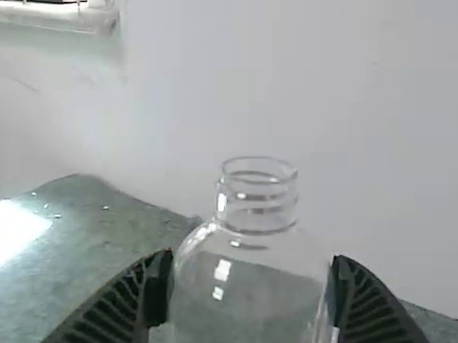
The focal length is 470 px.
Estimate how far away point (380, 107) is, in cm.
52.0
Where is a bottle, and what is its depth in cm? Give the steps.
Position in the image: (250, 319)
Endpoints: (171, 286), (331, 290)
Span in pixels = √((331 - 171)² + (290 - 286)²) = 160 px
True span ≈ 4.2 cm
Depth = focal length × true span / span in pixels = 470 × 4.2 / 160 = 12.3 cm
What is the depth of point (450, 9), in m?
0.452
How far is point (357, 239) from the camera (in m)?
0.596
